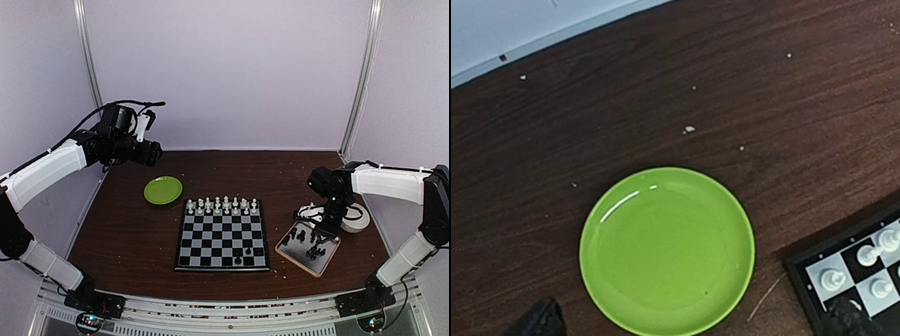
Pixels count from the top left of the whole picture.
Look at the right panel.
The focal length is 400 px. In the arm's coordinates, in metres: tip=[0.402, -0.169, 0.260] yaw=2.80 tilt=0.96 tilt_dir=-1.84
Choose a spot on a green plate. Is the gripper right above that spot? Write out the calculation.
Green plate: at (667, 251)
Spot straight below the gripper: (720, 327)
Gap right in the picture ~ -0.045 m
Gap up in the picture ~ 0.067 m
Picture right, in the arm's axes = (cos(yaw), sin(yaw)) = (cos(2.80), sin(2.80)) = (-0.942, 0.335)
Picture up, in the arm's axes = (-sin(yaw), cos(yaw)) = (-0.335, -0.942)
Move = gap right * picture right + gap up * picture up = -0.045 * (-0.942, 0.335) + 0.067 * (-0.335, -0.942) = (0.020, -0.078) m
Target = tip + move = (0.402, -0.169) + (0.020, -0.078) = (0.422, -0.247) m
Distance to move = sqrt(0.020**2 + (-0.078)**2) = 0.081 m
Lined up (within 0.02 m)? 0.081 >= 0.02, so no
